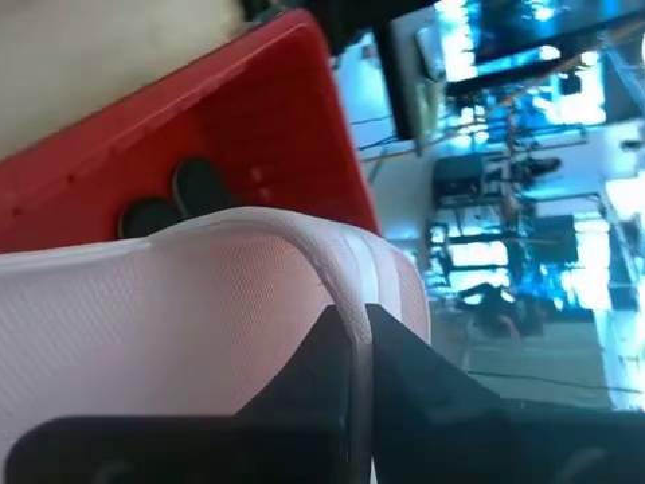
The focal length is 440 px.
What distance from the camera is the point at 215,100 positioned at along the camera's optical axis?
1.759ft

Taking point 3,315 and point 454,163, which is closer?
point 3,315

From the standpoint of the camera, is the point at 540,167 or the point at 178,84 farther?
the point at 540,167

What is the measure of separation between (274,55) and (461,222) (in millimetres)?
5262

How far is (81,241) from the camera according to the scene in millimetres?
417

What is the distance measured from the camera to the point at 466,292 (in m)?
5.50

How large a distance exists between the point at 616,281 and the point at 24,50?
20.378 feet

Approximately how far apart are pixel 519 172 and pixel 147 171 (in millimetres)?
5854

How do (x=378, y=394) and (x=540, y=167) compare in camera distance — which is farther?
(x=540, y=167)

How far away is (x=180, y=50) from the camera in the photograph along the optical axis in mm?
564

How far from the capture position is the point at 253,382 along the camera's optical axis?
155 mm

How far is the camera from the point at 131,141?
25.3cm

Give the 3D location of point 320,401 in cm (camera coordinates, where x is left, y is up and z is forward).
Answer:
(0.0, -2.2, 6.0)

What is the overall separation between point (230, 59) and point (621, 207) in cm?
623.3

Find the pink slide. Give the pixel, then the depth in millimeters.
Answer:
(350, 316), 93 millimeters

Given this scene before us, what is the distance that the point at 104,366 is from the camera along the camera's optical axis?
5.70 inches

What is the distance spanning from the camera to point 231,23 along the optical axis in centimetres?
67.3

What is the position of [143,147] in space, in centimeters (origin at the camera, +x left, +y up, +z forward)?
(20.5, 10.8, 49.2)
